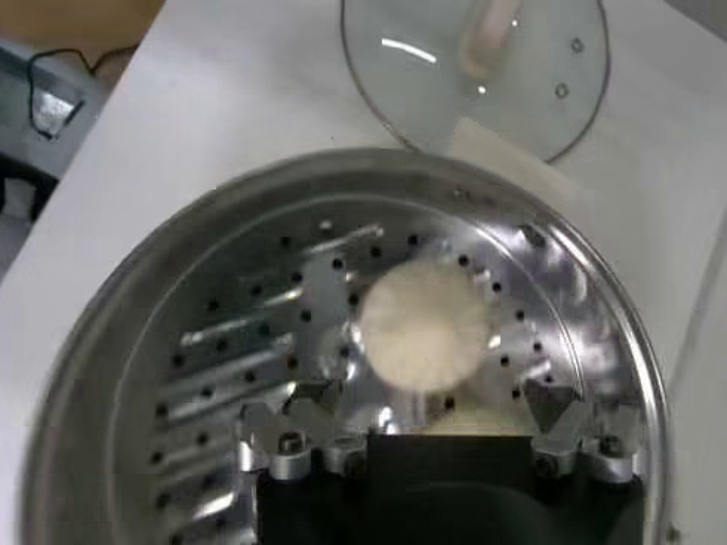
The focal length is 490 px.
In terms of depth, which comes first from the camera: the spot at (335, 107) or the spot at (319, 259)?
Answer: The spot at (319, 259)
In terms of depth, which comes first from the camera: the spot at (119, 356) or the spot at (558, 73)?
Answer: The spot at (119, 356)
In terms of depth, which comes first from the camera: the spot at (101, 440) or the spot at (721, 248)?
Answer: The spot at (101, 440)
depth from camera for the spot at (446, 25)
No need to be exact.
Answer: Approximately 473 millimetres
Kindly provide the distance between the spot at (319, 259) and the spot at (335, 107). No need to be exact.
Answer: Approximately 220 millimetres
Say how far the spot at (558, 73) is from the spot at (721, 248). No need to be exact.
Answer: Approximately 260 millimetres
